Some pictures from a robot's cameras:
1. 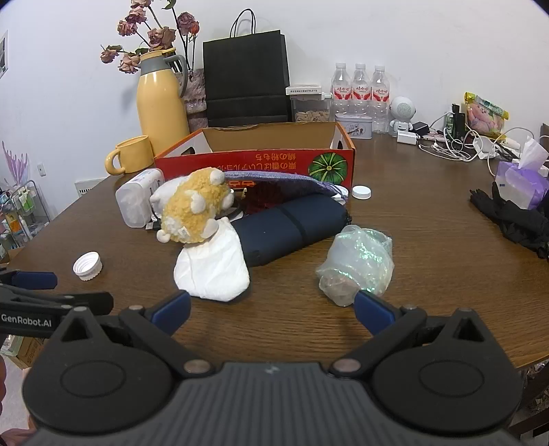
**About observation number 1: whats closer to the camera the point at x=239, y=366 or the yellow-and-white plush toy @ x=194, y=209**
Going with the point at x=239, y=366.

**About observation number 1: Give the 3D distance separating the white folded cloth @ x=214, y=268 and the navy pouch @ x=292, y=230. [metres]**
The distance is about 0.090 metres.

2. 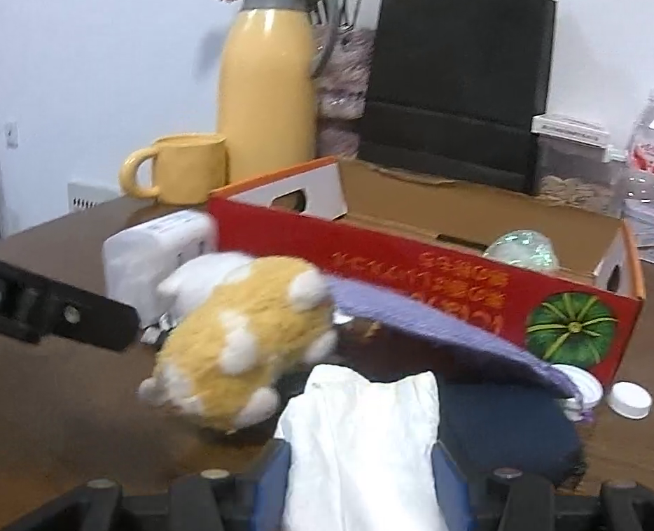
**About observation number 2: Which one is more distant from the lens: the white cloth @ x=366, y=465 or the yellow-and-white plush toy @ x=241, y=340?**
It's the yellow-and-white plush toy.

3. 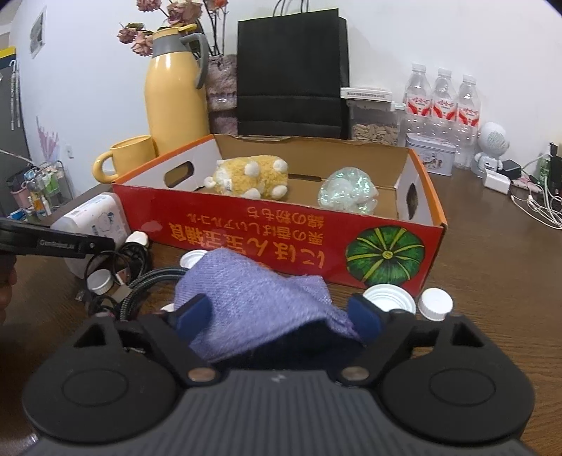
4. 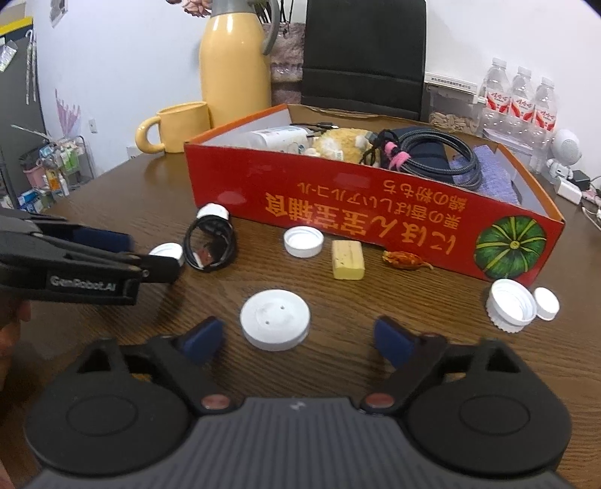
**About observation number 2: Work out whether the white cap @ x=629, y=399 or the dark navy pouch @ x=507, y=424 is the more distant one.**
the white cap

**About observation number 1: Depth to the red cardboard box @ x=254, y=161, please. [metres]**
About 0.378 metres.

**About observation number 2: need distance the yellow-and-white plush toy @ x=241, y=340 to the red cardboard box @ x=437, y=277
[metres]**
Roughly 0.160 metres in a straight line.

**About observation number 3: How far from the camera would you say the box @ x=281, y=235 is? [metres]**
Depth: 0.207 metres.

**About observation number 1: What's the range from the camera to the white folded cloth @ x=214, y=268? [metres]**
Looks like 0.233 metres.

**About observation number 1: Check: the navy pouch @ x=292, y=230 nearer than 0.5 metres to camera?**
yes

